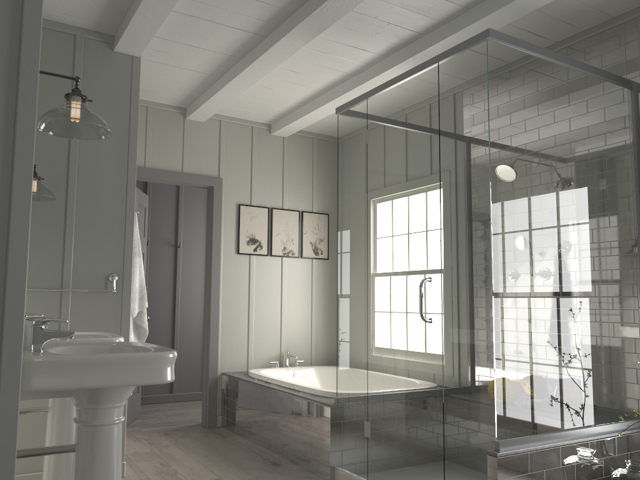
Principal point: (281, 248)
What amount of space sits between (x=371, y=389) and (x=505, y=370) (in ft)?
2.90

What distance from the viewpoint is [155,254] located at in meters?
5.99

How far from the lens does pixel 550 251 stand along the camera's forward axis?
2.67m

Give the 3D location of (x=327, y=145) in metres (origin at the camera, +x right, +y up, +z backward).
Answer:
(0.47, 1.05, -5.61)

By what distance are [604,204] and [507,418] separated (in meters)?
1.31

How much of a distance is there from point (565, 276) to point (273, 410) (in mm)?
2212

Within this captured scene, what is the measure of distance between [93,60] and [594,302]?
3227 millimetres

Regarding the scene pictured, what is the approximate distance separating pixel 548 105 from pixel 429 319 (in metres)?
1.22

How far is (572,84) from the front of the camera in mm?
2868

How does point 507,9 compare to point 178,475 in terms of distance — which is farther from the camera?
point 178,475

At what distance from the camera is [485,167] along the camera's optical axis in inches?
99.6

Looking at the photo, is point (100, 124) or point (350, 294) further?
point (350, 294)

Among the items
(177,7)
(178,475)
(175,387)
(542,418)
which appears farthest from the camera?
(175,387)

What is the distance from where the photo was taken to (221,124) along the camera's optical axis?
5.04 meters

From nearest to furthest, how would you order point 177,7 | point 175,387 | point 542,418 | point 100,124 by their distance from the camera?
point 100,124 < point 542,418 < point 177,7 < point 175,387

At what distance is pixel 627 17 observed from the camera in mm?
3183

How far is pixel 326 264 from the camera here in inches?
216

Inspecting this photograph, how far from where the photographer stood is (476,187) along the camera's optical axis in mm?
2568

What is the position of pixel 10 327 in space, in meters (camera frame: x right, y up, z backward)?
(-0.77, -0.22, -1.58)

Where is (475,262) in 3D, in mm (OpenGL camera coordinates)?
(897, -62, -2545)

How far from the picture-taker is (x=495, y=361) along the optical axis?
2421 mm

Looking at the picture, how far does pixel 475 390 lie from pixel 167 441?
264 centimetres

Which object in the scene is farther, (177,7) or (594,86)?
(177,7)
